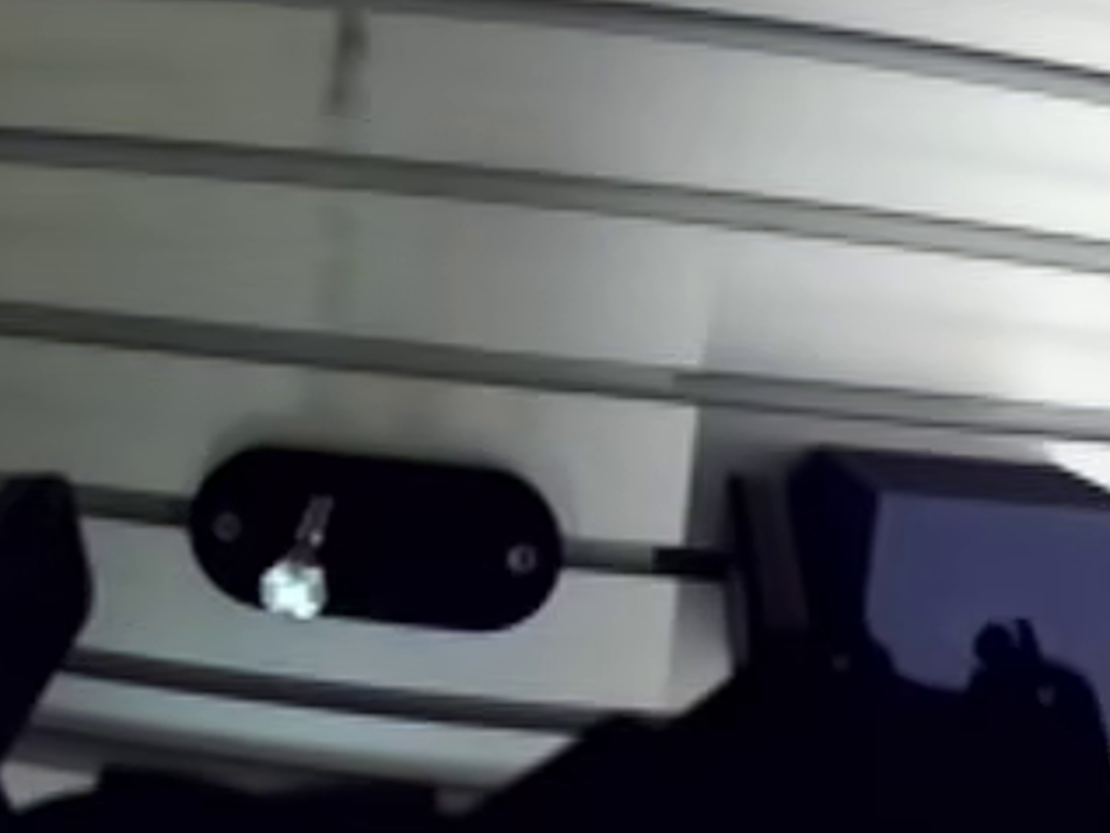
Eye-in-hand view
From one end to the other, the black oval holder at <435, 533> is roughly 0.104 m.
